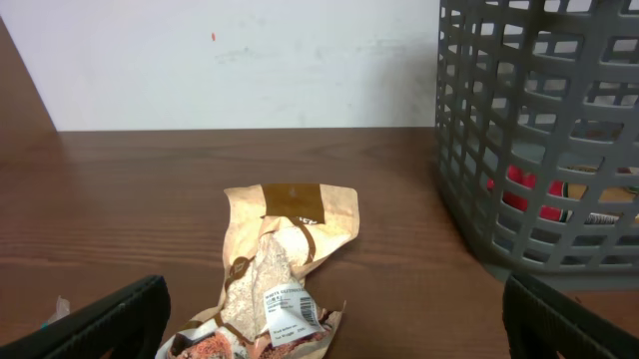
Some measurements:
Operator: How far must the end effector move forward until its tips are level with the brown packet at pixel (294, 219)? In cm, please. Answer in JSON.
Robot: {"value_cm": 21.2}
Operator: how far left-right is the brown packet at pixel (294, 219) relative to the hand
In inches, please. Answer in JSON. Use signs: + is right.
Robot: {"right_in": -1.1}
